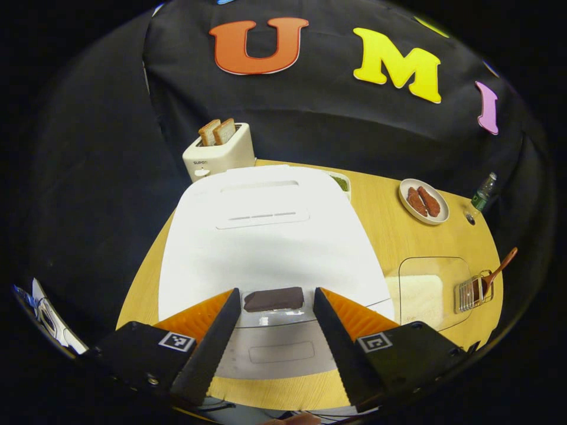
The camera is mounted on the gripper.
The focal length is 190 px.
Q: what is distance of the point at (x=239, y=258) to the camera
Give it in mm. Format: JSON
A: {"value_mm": 175}
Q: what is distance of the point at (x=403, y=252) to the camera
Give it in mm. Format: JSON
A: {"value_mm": 367}
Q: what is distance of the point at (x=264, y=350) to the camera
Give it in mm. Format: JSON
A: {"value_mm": 114}
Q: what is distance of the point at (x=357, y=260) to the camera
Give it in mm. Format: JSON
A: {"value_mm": 169}
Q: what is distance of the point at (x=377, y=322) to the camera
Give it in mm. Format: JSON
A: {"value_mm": 85}
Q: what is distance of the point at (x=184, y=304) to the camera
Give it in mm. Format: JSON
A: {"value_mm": 136}
